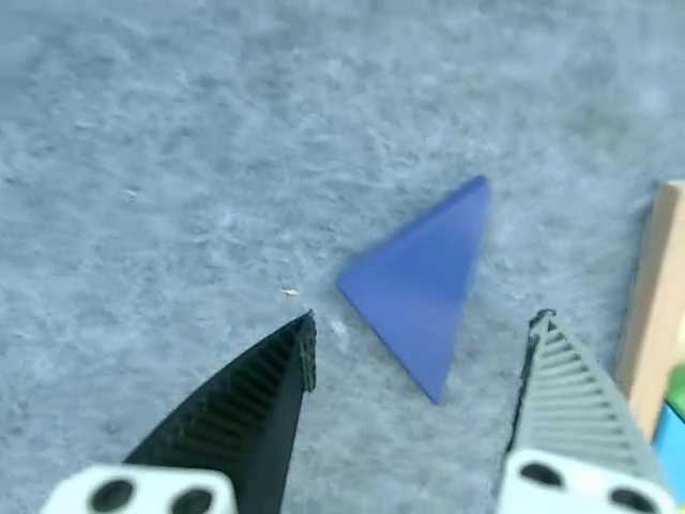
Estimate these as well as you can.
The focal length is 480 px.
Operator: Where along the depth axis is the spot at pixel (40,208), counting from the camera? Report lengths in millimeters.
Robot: Roughly 129 mm from the viewpoint.
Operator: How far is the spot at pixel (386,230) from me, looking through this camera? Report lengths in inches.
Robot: Looks like 5.0 in.
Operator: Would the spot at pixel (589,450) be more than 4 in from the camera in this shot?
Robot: no
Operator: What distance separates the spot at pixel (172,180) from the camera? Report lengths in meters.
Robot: About 0.125 m.
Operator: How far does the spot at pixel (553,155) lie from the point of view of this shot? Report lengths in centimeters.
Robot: Its depth is about 11.9 cm.
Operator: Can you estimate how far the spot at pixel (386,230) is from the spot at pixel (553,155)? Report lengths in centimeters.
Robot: I get 4.5 cm.
